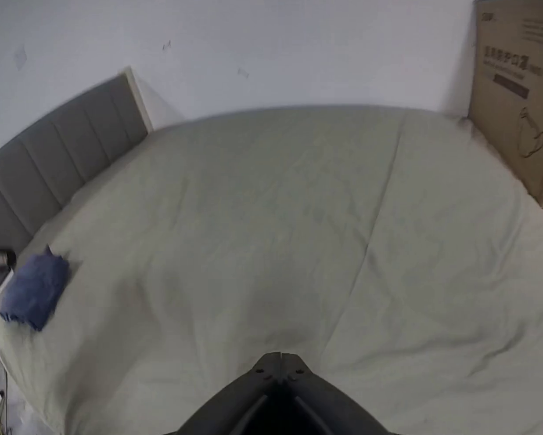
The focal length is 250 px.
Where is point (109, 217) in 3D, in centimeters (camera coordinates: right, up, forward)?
(-42.8, 1.3, 57.4)

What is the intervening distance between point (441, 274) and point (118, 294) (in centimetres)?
50.5

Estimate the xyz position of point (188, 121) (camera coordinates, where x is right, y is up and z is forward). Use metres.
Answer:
(-0.406, 0.482, 1.148)

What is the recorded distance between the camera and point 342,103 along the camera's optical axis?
93.0 cm

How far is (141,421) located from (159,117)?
1.337 meters

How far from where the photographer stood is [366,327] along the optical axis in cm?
25.5

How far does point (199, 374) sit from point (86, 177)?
994 mm

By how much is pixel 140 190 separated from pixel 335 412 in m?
0.721

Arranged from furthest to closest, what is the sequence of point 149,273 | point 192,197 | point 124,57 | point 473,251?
point 124,57 > point 192,197 > point 149,273 > point 473,251

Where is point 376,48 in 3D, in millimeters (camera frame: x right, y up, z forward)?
(378, 640, 750)

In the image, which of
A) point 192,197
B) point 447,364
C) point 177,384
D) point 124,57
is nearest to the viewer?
point 447,364

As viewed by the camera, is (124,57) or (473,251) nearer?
(473,251)

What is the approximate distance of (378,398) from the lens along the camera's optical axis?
0.622 ft

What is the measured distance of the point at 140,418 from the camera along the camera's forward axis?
203mm

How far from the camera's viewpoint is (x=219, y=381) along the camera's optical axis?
0.233 m

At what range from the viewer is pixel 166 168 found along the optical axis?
71.9 cm

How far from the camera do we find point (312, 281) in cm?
31.8

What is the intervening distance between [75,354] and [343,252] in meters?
0.458

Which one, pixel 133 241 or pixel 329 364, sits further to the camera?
pixel 133 241

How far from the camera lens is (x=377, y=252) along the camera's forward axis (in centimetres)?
33.5

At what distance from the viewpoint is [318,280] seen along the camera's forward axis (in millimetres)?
317

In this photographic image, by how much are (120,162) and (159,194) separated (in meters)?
0.530

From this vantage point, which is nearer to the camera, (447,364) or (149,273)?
(447,364)
